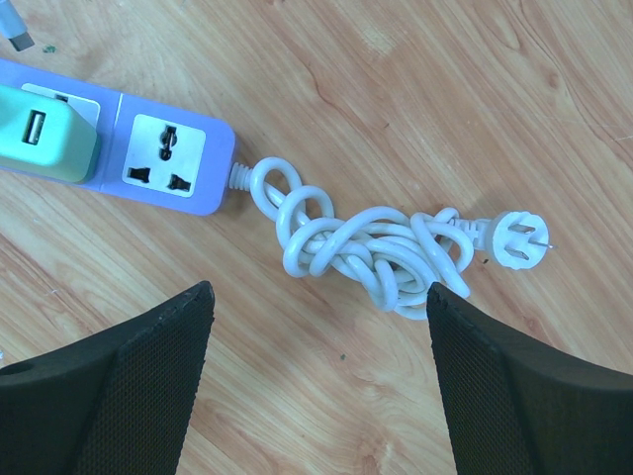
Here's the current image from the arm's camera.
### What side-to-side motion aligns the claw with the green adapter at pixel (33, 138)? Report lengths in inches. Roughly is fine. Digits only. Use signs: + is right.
-4

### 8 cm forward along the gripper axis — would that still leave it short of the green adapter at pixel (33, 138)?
Nope.

